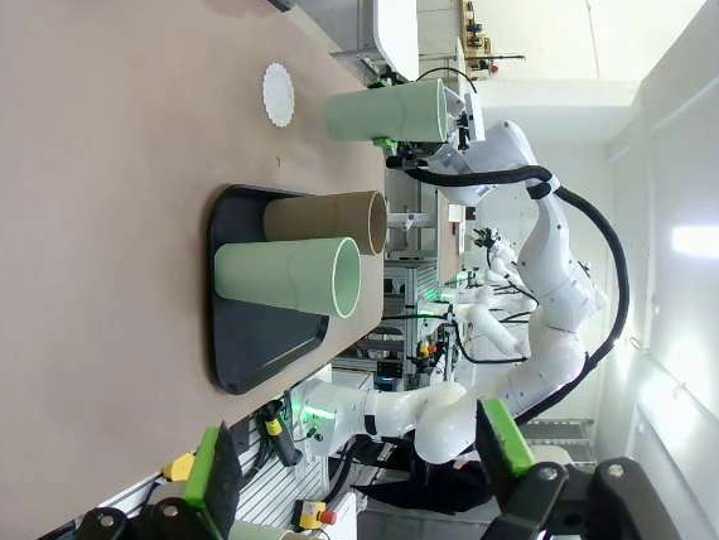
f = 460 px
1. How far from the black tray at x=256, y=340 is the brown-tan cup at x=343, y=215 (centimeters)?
Approximately 21.2 cm.
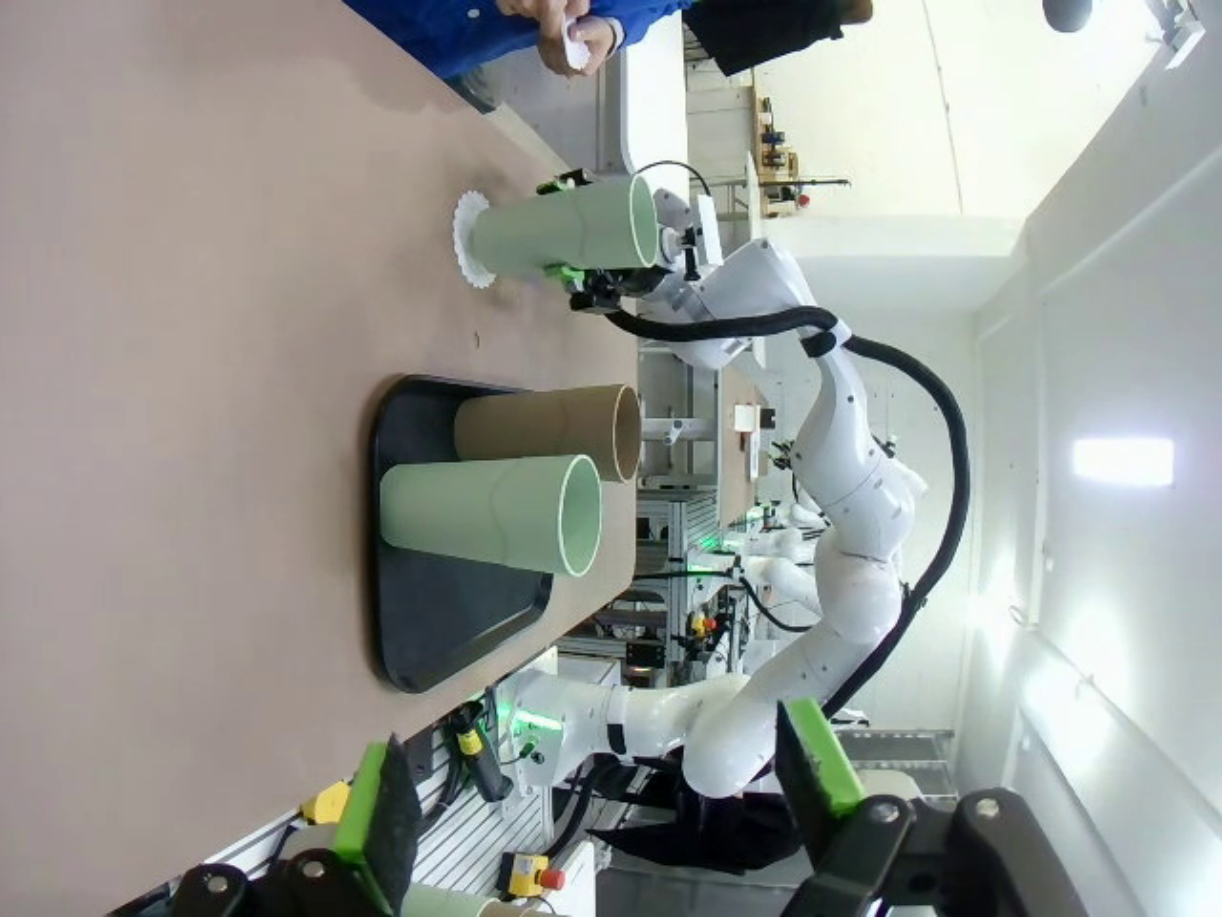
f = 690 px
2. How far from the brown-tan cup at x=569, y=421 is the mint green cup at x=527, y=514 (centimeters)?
Approximately 14.8 cm.
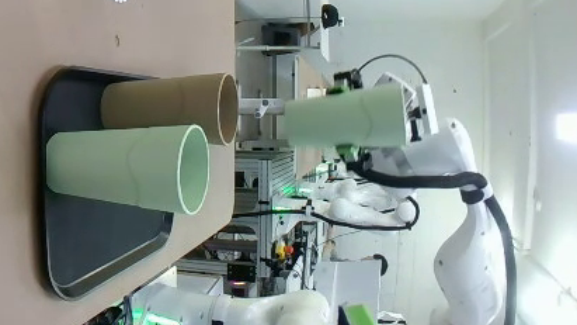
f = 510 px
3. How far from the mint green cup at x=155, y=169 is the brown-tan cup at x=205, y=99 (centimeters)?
Approximately 14.3 cm.
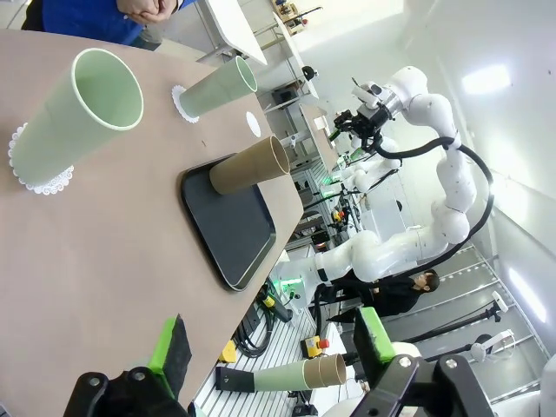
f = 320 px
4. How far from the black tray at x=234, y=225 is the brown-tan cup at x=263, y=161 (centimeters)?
Approximately 17.0 cm.
